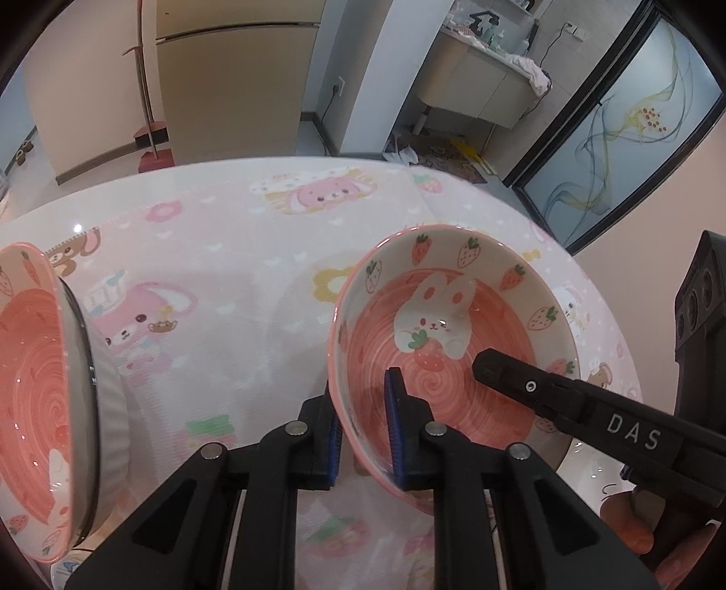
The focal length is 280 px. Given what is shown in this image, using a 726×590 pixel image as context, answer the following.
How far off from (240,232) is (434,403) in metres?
0.16

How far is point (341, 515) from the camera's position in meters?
0.11

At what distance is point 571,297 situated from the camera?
24.2 centimetres

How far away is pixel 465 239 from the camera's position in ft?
0.42

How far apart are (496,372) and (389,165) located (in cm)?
19.8

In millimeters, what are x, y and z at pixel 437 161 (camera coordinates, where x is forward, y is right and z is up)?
(1531, 473, 881)

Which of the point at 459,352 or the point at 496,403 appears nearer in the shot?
the point at 496,403

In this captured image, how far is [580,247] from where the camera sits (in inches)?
53.28

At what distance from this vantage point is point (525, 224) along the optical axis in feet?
0.87

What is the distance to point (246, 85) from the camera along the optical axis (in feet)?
2.15

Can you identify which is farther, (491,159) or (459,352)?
(491,159)

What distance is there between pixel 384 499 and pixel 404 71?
4.262ft

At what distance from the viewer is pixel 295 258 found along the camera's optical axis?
0.549 ft

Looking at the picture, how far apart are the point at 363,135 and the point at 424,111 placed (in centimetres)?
65.1

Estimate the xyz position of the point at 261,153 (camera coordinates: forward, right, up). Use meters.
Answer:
(0.977, -0.410, 0.615)

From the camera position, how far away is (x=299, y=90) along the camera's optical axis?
2.506 feet

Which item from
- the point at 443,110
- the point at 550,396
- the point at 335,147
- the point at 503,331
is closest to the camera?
the point at 550,396

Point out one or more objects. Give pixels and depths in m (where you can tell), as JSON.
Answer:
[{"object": "pink strawberry-and-rabbit bowl", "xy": [454, 336], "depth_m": 0.154}, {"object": "fridge", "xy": [236, 68]}, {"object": "glass door", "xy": [635, 136]}, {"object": "round table", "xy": [254, 254], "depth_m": 0.160}]
